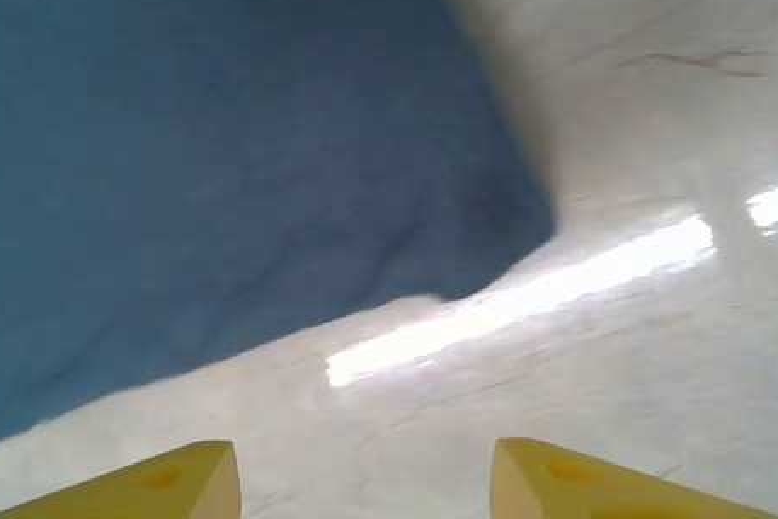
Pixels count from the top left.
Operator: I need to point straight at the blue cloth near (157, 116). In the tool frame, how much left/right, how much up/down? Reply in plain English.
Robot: Shift 4.3 centimetres left and 3.0 centimetres up.
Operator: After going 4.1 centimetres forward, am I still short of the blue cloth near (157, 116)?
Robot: yes
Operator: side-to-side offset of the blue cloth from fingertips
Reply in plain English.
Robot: Maybe 4.3 centimetres left.
